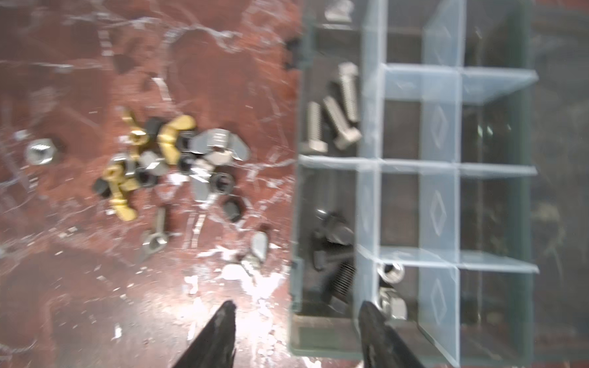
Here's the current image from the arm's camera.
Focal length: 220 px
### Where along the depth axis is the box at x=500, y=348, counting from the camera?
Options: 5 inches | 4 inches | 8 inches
8 inches

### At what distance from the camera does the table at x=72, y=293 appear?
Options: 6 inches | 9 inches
9 inches

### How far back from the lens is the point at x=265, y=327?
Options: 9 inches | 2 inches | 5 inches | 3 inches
9 inches

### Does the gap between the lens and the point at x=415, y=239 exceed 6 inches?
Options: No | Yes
Yes

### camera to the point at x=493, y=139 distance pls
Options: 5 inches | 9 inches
9 inches

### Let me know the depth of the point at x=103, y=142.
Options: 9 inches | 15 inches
9 inches

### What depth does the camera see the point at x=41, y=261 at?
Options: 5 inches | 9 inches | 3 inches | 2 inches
9 inches

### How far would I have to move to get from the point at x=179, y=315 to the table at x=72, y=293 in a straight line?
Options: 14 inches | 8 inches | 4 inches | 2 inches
4 inches

